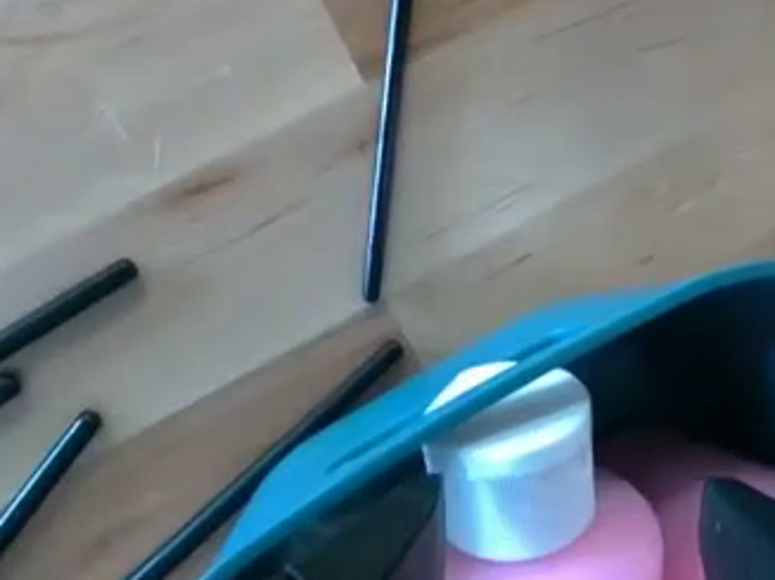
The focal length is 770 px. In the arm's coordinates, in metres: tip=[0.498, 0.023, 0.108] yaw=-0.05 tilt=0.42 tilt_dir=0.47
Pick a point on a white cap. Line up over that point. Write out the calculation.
White cap: pixel (513, 460)
Going straight down, the gripper lands at: (551, 503)
Error right in the picture ≈ -0.006 m
Error up in the picture ≈ 0.008 m
Picture right, in the arm's axes = (cos(yaw), sin(yaw)) = (cos(-0.05), sin(-0.05)) = (0.999, -0.050)
Picture up, in the arm's axes = (-sin(yaw), cos(yaw)) = (0.050, 0.999)
Move = error right * picture right + error up * picture up = -0.006 * (0.999, -0.050) + 0.008 * (0.050, 0.999) = (-0.006, 0.008) m
New position = tip + move = (0.498, 0.023) + (-0.006, 0.008) = (0.492, 0.031) m
Distance to move = sqrt((-0.006)^2 + 0.008^2) = 0.010 m
Lined up to begin with (within 0.02 m)? 0.010 < 0.02, so yes
